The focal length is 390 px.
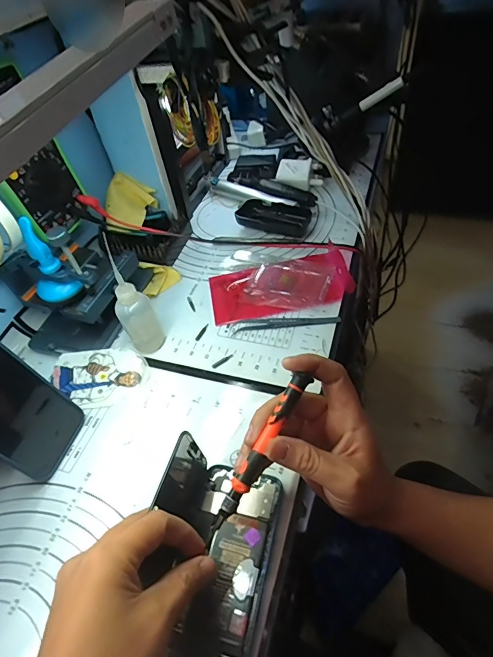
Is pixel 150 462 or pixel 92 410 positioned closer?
pixel 150 462

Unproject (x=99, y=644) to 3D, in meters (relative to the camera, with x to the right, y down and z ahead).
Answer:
(-0.072, 0.155, 0.190)

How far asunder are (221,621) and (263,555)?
52 millimetres

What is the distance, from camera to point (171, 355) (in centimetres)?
44.8

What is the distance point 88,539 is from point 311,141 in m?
0.509

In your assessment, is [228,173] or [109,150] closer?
[109,150]

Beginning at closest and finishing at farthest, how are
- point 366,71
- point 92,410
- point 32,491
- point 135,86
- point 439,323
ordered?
point 32,491, point 92,410, point 135,86, point 366,71, point 439,323

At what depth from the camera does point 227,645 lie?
0.268m

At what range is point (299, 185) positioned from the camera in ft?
2.042

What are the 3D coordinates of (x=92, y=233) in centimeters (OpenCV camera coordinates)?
(-21.6, -13.3, 54.3)

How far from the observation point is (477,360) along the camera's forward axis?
4.111 feet

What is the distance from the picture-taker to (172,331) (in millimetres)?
469

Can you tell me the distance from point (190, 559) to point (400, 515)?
16.4 cm

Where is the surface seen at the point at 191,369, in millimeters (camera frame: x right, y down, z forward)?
(-61, 45, 431)

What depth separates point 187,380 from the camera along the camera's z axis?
42.1 cm

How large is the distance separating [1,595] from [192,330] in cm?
29.3

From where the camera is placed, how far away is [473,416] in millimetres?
1123

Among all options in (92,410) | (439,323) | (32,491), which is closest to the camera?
(32,491)

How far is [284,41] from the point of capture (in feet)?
1.801

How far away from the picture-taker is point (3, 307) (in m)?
0.456

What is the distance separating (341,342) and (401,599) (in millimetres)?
570

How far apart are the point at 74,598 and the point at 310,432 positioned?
18.9cm

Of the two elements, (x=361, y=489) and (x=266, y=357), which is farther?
(x=266, y=357)
